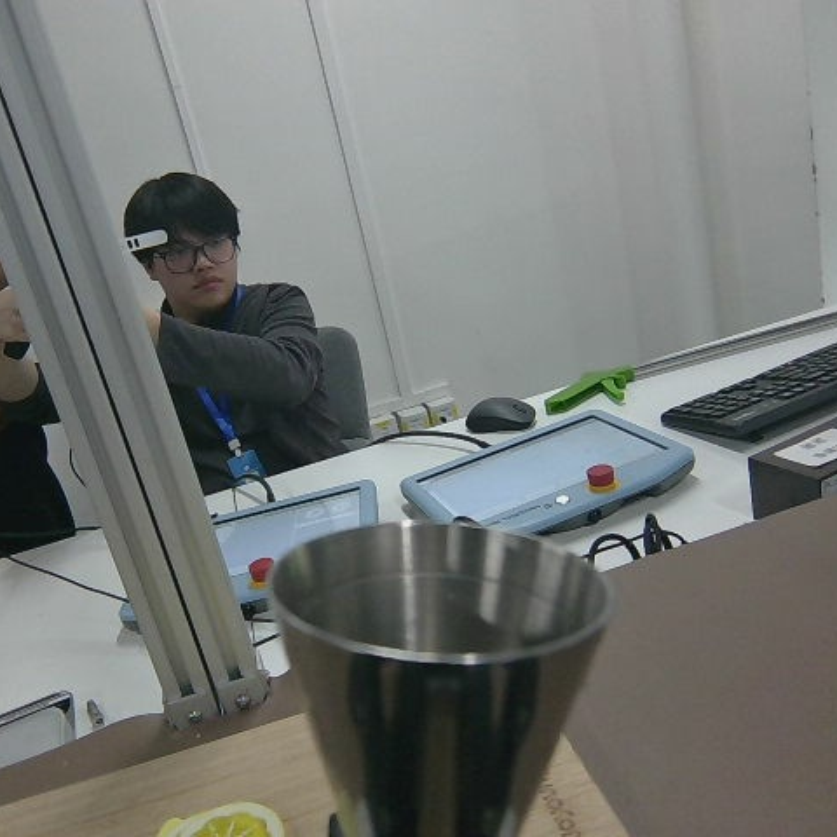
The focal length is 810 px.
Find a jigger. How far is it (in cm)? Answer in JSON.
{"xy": [440, 640], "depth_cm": 18.3}
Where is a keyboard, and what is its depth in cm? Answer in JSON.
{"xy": [747, 408], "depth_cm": 99.1}
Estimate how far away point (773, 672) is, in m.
0.464
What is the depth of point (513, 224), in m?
2.467
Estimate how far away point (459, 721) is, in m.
0.142
